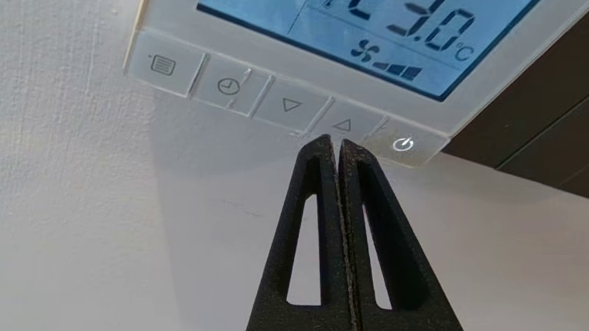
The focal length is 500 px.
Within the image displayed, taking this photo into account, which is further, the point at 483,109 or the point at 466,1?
the point at 483,109

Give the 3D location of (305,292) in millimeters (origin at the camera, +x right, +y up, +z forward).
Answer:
(5, -61, 238)

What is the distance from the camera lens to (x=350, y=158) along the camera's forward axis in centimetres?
11.7

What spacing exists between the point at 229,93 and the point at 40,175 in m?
0.087

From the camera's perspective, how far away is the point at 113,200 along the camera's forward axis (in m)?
0.182

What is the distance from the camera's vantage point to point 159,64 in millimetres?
114

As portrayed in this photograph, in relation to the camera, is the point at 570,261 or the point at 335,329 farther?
the point at 570,261

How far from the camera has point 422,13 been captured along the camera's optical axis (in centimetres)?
10.8

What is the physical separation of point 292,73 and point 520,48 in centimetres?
5.2

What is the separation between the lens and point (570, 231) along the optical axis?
0.211 m

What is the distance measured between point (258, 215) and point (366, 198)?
0.280 feet

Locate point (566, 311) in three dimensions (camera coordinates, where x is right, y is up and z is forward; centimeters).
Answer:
(15.1, -8.1, 27.6)

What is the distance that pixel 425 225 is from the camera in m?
0.199

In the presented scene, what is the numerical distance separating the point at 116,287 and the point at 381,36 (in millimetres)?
178

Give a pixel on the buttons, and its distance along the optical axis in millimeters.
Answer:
(286, 104), 124 millimeters

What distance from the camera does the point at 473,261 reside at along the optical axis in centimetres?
22.5

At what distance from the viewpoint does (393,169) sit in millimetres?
170

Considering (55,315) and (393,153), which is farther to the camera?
(55,315)
